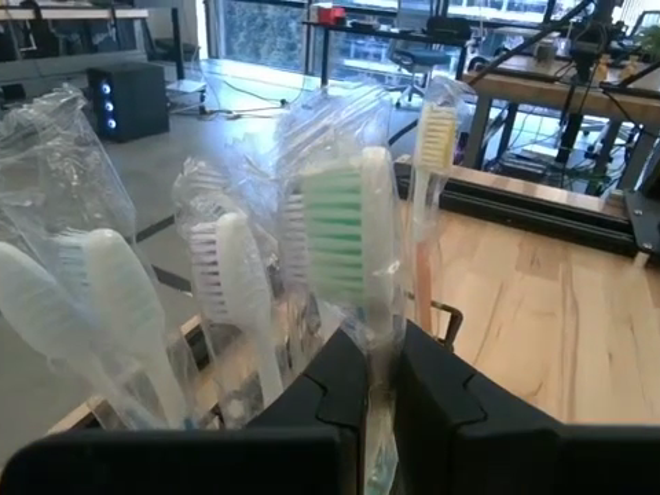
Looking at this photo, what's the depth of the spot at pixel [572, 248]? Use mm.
524mm

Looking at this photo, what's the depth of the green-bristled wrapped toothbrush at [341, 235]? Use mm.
87mm

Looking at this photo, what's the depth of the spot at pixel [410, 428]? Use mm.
77mm

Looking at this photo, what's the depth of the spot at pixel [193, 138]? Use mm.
3582mm

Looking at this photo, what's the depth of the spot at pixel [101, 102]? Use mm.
3304mm

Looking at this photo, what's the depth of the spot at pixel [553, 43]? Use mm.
2084mm

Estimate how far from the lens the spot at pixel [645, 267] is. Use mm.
495mm

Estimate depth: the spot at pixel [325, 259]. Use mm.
90mm

